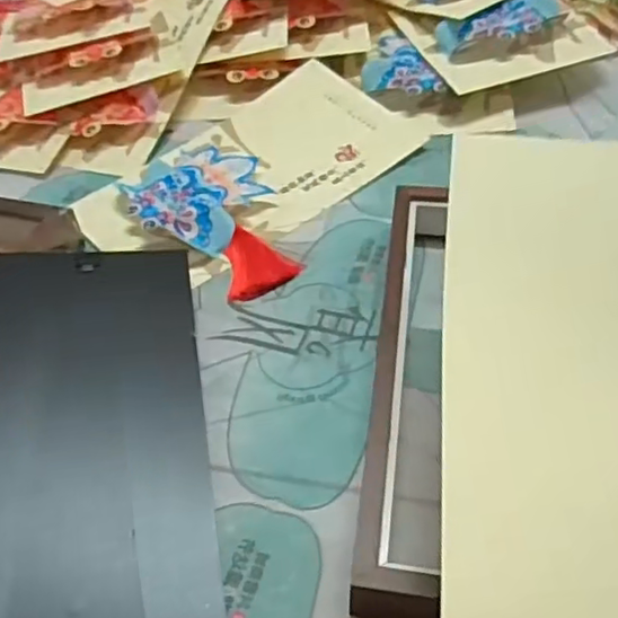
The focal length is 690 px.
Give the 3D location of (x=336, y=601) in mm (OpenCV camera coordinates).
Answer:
(16, 172, 399)

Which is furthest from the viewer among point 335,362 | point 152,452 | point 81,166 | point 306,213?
point 81,166

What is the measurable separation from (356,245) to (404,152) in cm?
13.8

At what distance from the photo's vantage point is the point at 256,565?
1.363 feet

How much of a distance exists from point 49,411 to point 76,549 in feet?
0.337

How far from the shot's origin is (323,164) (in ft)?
2.271

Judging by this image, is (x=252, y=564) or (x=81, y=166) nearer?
(x=252, y=564)

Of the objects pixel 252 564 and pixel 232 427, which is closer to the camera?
pixel 252 564

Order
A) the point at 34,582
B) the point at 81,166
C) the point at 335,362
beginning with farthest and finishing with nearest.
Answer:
the point at 81,166 > the point at 335,362 > the point at 34,582

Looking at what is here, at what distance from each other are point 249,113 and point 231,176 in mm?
129

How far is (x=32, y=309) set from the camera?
517mm

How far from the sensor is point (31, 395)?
471mm

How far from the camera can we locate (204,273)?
59.2 centimetres

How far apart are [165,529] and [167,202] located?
31.1 centimetres

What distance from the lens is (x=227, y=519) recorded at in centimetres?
43.5

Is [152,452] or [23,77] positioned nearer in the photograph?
[152,452]

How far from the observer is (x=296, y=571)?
41.3 cm

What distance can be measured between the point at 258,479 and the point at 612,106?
56.6 cm

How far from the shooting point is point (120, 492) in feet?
1.434

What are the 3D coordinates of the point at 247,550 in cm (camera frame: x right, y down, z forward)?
(-3.8, 15.0, 42.1)

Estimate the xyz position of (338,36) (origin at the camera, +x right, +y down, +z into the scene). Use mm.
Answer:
(33, -310, 812)

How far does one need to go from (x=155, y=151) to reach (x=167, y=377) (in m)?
0.301

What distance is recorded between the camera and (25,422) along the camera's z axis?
45.6 cm
